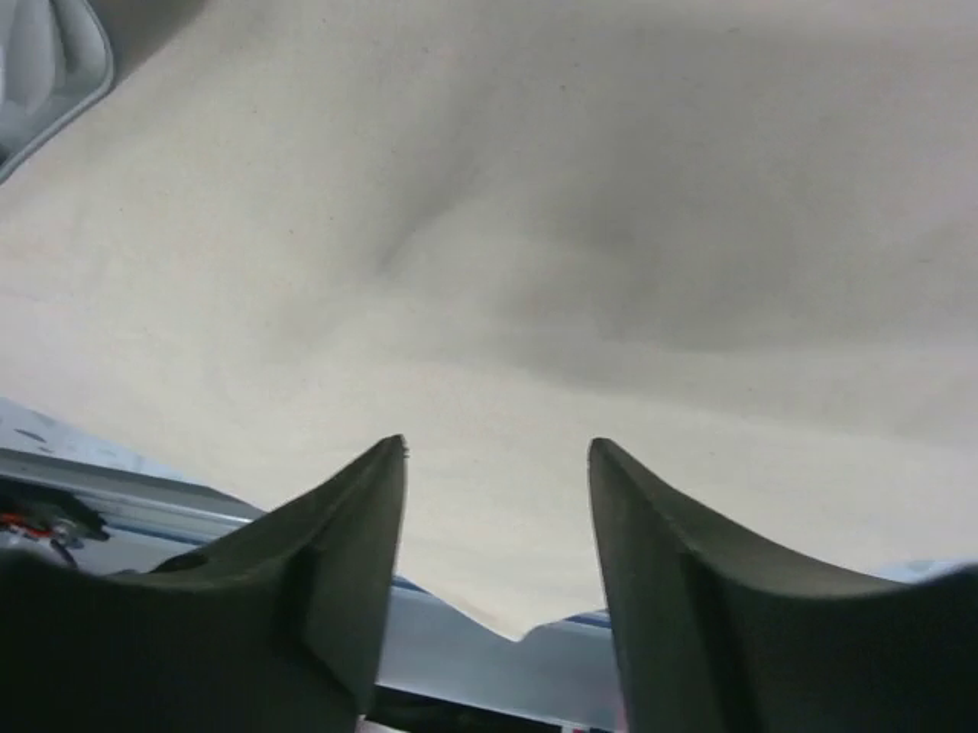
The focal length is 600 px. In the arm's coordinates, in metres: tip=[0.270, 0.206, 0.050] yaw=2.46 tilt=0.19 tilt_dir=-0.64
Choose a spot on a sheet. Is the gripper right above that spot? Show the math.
Sheet: pixel (505, 232)
Spot straight below the gripper: (523, 333)
Error right in the image ~ -0.005 m
Error up in the image ~ 0.037 m
Image right, in the arm's axes = (cos(yaw), sin(yaw)) = (cos(2.46), sin(2.46)) = (-0.777, 0.630)
Image up, in the arm's axes = (-sin(yaw), cos(yaw)) = (-0.630, -0.777)
Move = error right * image right + error up * image up = -0.005 * (-0.777, 0.630) + 0.037 * (-0.630, -0.777) = (-0.019, -0.032) m
New position = tip + move = (0.270, 0.206) + (-0.019, -0.032) = (0.251, 0.174) m
Length of the move = sqrt((-0.019)**2 + (-0.032)**2) = 0.037 m
Lined up (within 0.02 m)? 0.037 >= 0.02, so no
